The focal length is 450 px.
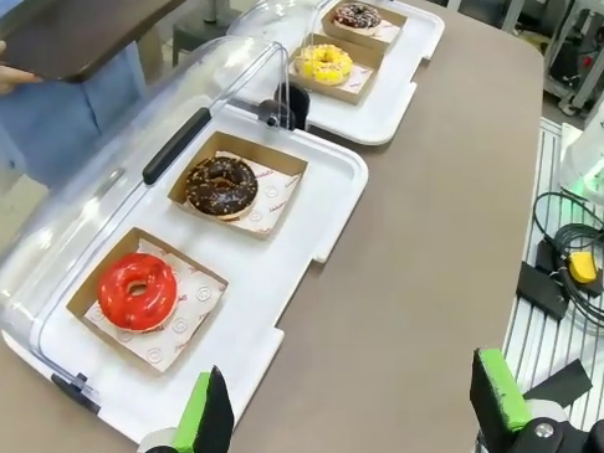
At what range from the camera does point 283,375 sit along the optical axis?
472 mm

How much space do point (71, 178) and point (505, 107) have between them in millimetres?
723

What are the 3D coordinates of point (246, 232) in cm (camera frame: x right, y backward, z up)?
(-6.6, -53.8, -0.7)

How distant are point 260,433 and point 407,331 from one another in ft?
0.674

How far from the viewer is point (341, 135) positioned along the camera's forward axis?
2.126 feet

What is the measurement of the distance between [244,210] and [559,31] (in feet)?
6.911

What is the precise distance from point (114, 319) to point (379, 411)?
305 millimetres

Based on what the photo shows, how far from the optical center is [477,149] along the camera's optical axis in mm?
690

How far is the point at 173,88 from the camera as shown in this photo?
1.431ft

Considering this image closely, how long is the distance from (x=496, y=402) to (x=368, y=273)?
1.463 feet

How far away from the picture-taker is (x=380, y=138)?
0.641 m

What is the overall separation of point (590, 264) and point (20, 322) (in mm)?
862

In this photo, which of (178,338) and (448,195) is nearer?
(178,338)

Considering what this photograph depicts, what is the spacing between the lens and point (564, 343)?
0.663m

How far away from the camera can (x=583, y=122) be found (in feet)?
7.029

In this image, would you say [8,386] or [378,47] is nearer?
[8,386]

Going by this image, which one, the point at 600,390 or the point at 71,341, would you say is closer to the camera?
the point at 71,341

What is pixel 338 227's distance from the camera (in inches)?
21.72

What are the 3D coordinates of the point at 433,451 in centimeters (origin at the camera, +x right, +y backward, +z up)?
(14.2, -43.5, -24.4)

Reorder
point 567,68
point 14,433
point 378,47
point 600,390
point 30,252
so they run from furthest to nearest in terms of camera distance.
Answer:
point 567,68 > point 378,47 > point 600,390 > point 14,433 > point 30,252

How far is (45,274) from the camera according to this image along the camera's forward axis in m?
0.332

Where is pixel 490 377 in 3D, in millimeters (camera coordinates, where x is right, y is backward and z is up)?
(52, -113, -42)

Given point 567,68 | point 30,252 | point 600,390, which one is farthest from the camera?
point 567,68
